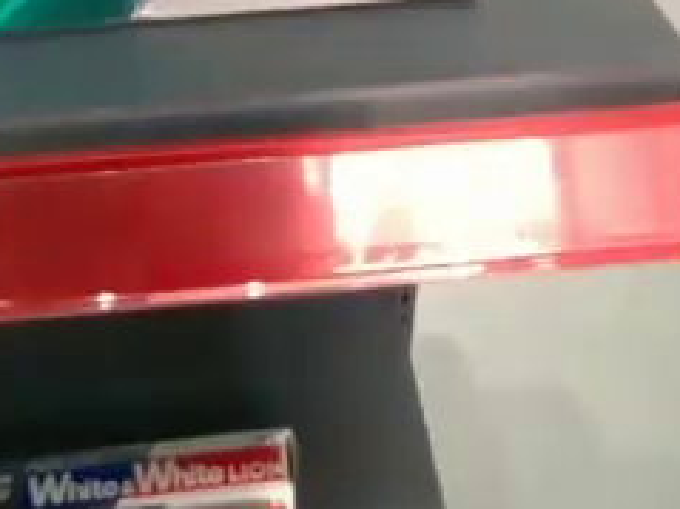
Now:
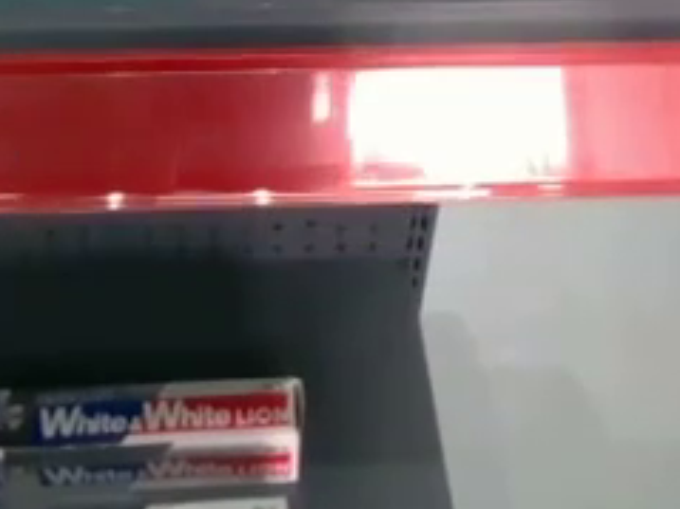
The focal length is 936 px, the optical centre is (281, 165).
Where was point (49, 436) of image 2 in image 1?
[39, 505]
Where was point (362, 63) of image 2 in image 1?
[333, 148]
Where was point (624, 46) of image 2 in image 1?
[592, 114]
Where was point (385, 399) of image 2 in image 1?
[379, 444]
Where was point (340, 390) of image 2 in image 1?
[332, 439]
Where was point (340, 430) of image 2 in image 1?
[335, 480]
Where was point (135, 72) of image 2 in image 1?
[93, 171]
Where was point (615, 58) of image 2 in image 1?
[588, 128]
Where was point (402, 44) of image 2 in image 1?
[371, 126]
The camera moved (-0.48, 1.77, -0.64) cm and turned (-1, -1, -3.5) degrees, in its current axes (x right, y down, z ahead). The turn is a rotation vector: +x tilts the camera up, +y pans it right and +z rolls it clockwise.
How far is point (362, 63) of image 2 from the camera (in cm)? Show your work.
Match in image 1: (333, 148)
Lens distortion: small
Corrected for the turn = (333, 148) rotated by (1, 1, 3.5) degrees = (351, 135)
Shift in y = 135 − 63 = 72 px
Pixels from centre = 135 − 165 = -30 px
Depth = (focal length × move down − pixels from centre × move ahead) / shift = (936 × 1.77 − (-30) × (-0.64)) / 72 = (1656.72 − 19.2) / 72 = 1637.52 / 72 = 22.7 cm
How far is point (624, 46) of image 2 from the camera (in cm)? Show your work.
Match in image 1: (592, 114)
Lens distortion: small
Corrected for the turn = (592, 114) rotated by (1, 1, 3.5) degrees = (614, 117)
Shift in y = 117 − 46 = 71 px
Pixels from centre = 117 − 165 = -48 px
Depth = (focal length × move down − pixels from centre × move ahead) / shift = (936 × 1.77 − (-48) × (-0.64)) / 71 = (1656.72 − 30.72) / 71 = 1626 / 71 = 22.9 cm
